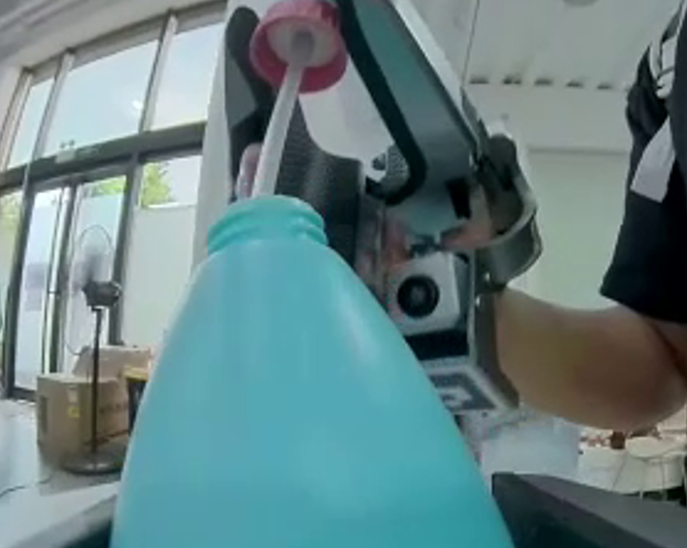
Can you tell how far the spot at pixel (648, 262) is from the camera? Use a full sentence.

The spot at pixel (648, 262) lies at roughly 264 mm from the camera.

Does the spot at pixel (589, 388) lie beyond 110 mm of the camera? Answer yes or no.

yes

If you measured straight from the spot at pixel (633, 369) to the spot at pixel (665, 206) with a ruler, what would you get? Use a full sentence.

A straight line from the spot at pixel (633, 369) to the spot at pixel (665, 206) would be 132 mm long.

Give me the range from the camera to the spot at pixel (527, 349). Use a full sentence.

The scene depth at the spot at pixel (527, 349) is 245 mm.

